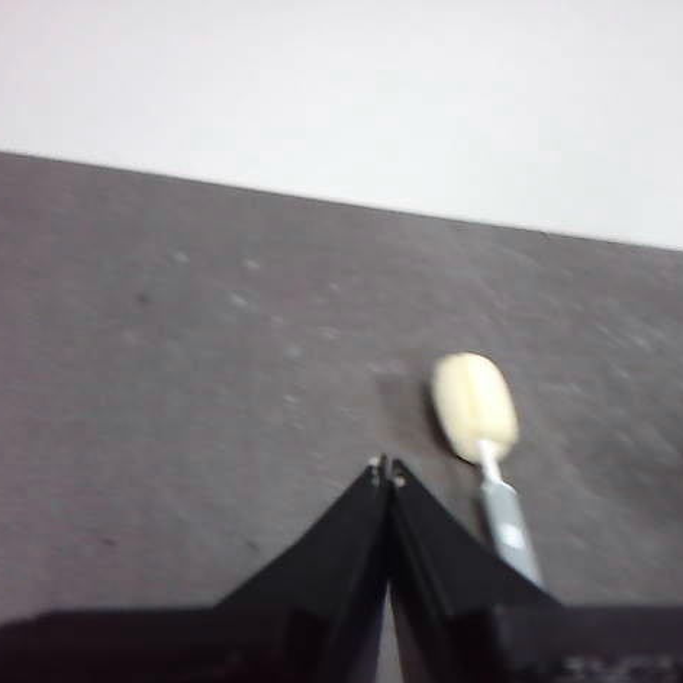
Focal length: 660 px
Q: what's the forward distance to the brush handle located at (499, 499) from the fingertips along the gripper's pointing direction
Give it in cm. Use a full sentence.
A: In the gripper's forward direction, the gap from the tips to the brush handle located at (499, 499) measures 24.4 centimeters.
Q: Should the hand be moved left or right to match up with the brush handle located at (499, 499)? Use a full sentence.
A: Relative to my fingers, the brush handle located at (499, 499) is on my right.
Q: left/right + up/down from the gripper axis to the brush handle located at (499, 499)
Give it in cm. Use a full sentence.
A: To center the brush handle located at (499, 499) on the tool axis, the gripper moves 6.9 centimeters right and 15.9 centimeters down.
